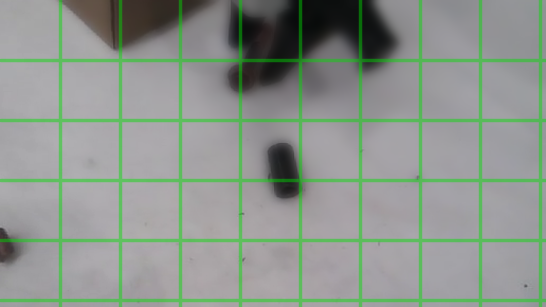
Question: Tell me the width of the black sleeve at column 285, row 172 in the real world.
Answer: Approximately 17 millimeters.

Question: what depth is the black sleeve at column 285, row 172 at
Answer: 338 millimeters from the camera.

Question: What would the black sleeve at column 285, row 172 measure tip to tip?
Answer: That's around 36 millimeters.

